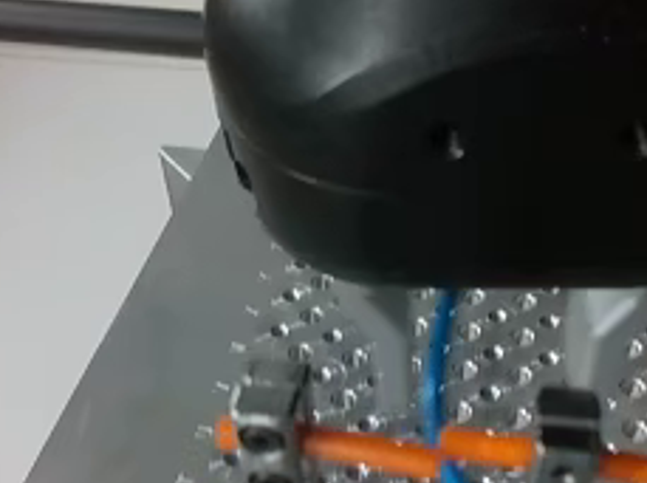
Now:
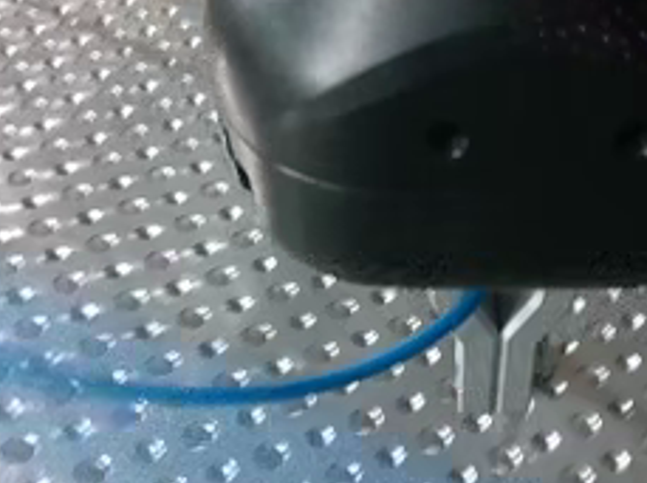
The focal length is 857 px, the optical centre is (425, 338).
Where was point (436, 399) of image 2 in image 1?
out of view
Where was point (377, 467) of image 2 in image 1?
out of view
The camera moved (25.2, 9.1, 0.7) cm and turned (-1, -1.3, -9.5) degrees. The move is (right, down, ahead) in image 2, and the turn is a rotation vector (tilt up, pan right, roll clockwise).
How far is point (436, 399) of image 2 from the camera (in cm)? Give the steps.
In image 1: out of view, so can't triangulate
Estimated depth ≈ 24.7 cm
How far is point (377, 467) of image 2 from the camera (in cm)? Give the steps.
In image 1: out of view, so can't triangulate
Estimated depth ≈ 22.9 cm
